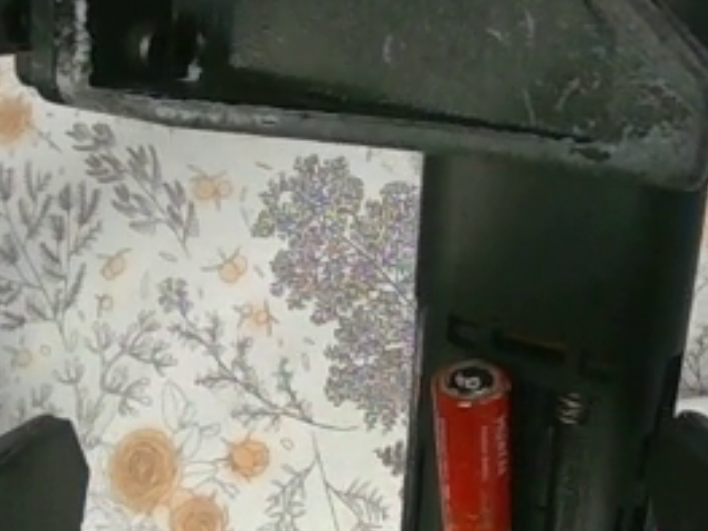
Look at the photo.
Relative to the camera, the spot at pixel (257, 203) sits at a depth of 0.579 metres.
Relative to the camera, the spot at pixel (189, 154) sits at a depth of 0.602 metres.
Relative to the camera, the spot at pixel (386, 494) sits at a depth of 0.512 metres.
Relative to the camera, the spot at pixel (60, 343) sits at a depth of 0.598 metres.
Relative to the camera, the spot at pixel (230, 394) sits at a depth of 0.554 metres.
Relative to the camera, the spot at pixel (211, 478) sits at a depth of 0.546 metres.
